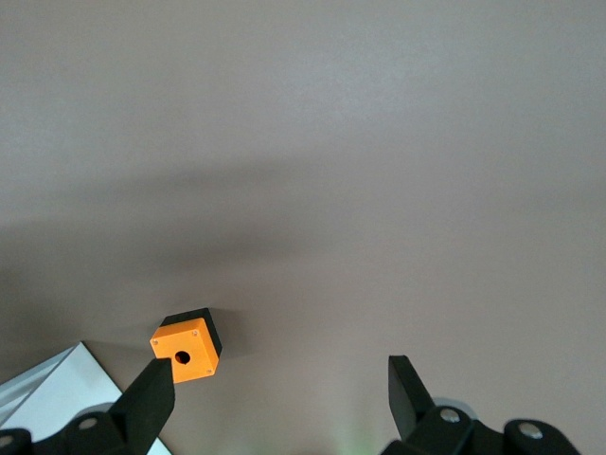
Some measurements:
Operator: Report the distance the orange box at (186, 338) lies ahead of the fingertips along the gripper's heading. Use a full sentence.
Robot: Ignoring sideways offset, the orange box is ahead of the fingertips along the gripper's pointing direction by 13.0 inches.
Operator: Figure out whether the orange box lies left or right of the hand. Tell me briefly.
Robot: The orange box lies to the gripper's left.
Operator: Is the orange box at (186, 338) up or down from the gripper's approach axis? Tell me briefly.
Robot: Move down.
